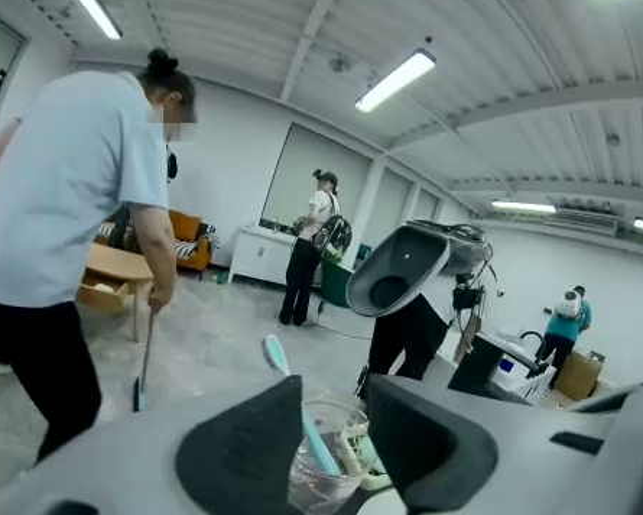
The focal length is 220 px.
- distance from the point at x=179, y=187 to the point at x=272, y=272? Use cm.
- 188 cm
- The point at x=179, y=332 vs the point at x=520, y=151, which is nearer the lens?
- the point at x=179, y=332
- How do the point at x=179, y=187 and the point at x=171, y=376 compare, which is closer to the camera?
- the point at x=171, y=376
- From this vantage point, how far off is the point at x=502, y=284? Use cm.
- 374 cm
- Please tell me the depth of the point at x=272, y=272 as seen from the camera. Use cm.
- 303 cm
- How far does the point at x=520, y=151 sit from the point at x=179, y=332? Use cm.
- 426 cm
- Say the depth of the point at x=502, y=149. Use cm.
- 230 cm
